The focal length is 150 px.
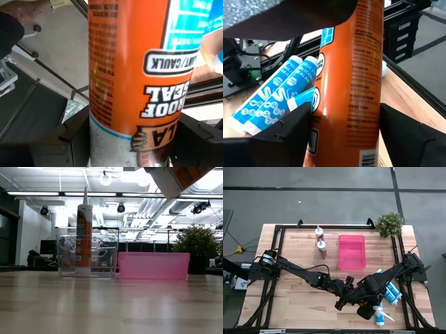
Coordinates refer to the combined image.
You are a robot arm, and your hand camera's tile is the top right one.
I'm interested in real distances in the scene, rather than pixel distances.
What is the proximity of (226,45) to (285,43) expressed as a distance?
21.3 cm

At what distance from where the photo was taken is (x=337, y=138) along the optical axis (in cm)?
8.3

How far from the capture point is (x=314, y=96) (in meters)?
0.10

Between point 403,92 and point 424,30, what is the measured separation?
1827 mm

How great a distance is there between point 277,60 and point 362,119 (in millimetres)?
394

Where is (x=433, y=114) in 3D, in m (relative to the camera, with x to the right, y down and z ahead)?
(0.179, 0.056, 0.268)

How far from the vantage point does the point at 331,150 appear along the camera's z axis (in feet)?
0.27

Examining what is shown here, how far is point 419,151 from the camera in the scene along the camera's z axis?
6.1 centimetres

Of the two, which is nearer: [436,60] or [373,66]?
[373,66]

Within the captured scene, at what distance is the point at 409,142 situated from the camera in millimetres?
68

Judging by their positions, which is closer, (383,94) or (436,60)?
(383,94)

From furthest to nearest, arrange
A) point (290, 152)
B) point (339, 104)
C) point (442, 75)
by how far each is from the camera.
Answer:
point (442, 75), point (339, 104), point (290, 152)

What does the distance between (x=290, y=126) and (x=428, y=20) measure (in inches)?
90.85

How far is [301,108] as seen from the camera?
0.09 meters

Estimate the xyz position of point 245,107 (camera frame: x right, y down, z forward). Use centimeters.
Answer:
(-18.9, 5.1, 31.5)

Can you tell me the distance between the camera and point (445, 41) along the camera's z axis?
5.121 feet

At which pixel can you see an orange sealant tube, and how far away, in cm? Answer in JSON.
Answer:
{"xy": [352, 79], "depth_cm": 8.8}

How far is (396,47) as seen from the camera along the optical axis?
1.770ft
